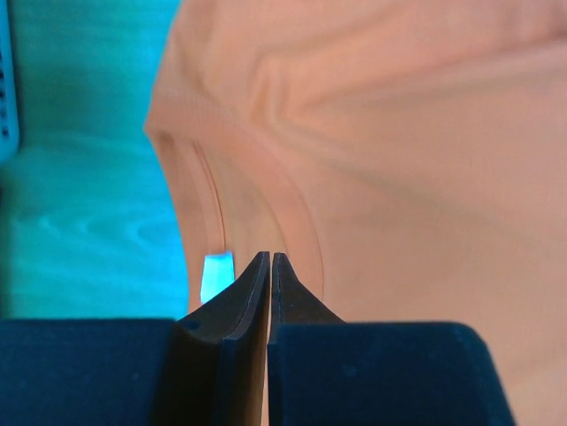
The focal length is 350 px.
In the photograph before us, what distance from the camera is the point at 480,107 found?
0.19 m

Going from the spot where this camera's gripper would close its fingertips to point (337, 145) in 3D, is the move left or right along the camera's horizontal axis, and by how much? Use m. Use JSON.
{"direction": "right", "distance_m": 0.036}

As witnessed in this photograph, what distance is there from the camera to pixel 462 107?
0.19 meters

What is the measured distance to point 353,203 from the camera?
0.21 m

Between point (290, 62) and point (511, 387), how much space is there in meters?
0.25

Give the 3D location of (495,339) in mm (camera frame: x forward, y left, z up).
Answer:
(223, -136, -79)

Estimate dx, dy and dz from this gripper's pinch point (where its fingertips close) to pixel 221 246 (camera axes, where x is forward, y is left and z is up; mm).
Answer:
(76, 35, 0)

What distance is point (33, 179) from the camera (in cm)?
22.8

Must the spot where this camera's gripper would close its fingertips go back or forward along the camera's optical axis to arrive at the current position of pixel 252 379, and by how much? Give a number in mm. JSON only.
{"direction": "back", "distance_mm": 71}

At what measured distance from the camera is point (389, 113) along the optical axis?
0.20 metres

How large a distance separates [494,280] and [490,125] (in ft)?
0.31

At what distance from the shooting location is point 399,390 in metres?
0.03

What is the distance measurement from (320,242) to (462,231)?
8.6 centimetres

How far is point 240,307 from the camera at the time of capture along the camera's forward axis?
8.7 centimetres

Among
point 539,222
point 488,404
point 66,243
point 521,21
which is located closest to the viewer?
point 488,404

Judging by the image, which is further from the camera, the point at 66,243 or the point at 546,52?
the point at 66,243

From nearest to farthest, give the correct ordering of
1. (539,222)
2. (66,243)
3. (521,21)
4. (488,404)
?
1. (488,404)
2. (521,21)
3. (539,222)
4. (66,243)

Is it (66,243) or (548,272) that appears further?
(66,243)

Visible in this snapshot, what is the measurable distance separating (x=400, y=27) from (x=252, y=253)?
15.6cm

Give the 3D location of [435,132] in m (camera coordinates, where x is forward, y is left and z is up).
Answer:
(0.196, -0.085, 0.048)

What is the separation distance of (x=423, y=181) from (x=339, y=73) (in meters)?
0.08

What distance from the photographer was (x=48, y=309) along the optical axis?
25.2 centimetres

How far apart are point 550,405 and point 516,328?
0.06 m

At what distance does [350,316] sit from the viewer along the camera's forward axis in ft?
0.75

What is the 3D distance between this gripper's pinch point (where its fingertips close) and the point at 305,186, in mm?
75

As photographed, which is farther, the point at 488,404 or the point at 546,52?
the point at 546,52

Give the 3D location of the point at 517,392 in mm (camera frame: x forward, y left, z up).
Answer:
(230, -156, -117)
